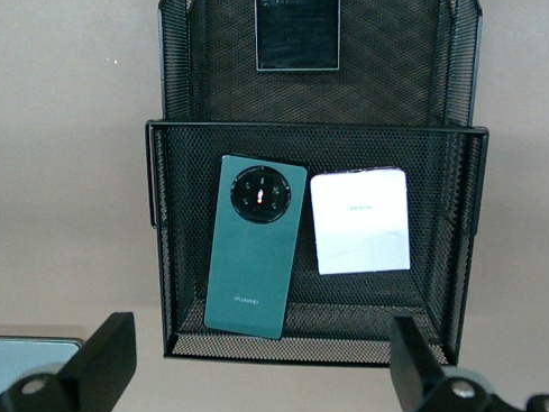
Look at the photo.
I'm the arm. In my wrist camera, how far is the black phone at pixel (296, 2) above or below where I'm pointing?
up 17.6 cm
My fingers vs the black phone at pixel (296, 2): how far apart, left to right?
right 1.4 cm
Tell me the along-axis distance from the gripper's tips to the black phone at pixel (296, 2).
22.8 cm
